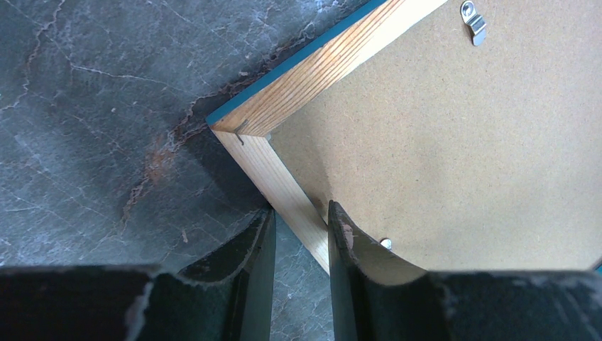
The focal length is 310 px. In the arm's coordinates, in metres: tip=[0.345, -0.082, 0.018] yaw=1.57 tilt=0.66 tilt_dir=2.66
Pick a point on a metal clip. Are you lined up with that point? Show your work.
Metal clip: pixel (473, 19)
Going straight down, the gripper lands at: (301, 209)
Offset right in the picture ≈ 0.089 m
Offset up in the picture ≈ 0.088 m
Picture right, in the arm's axes = (cos(yaw), sin(yaw)) = (cos(1.57), sin(1.57)) = (0.001, 1.000)
Picture up, in the arm's axes = (-sin(yaw), cos(yaw)) = (-1.000, 0.001)
Move = offset right * picture right + offset up * picture up = 0.089 * (0.001, 1.000) + 0.088 * (-1.000, 0.001) = (-0.088, 0.089) m
Target = tip + move = (0.345, -0.082) + (-0.088, 0.089) = (0.257, 0.007) m
Length of the move = sqrt((-0.088)^2 + 0.089^2) = 0.125 m
Lined up (within 0.02 m)? 0.125 >= 0.02, so no
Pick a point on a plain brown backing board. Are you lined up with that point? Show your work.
Plain brown backing board: pixel (448, 141)
Going straight down, the gripper lands at: (301, 209)
Offset right in the picture ≈ 0.087 m
Offset up in the picture ≈ 0.027 m
Picture right, in the arm's axes = (cos(yaw), sin(yaw)) = (cos(1.57), sin(1.57)) = (0.001, 1.000)
Picture up, in the arm's axes = (-sin(yaw), cos(yaw)) = (-1.000, 0.001)
Move = offset right * picture right + offset up * picture up = 0.087 * (0.001, 1.000) + 0.027 * (-1.000, 0.001) = (-0.027, 0.087) m
Target = tip + move = (0.345, -0.082) + (-0.027, 0.087) = (0.318, 0.005) m
Length of the move = sqrt((-0.027)^2 + 0.087^2) = 0.091 m
Lined up (within 0.02 m)? 0.091 >= 0.02, so no
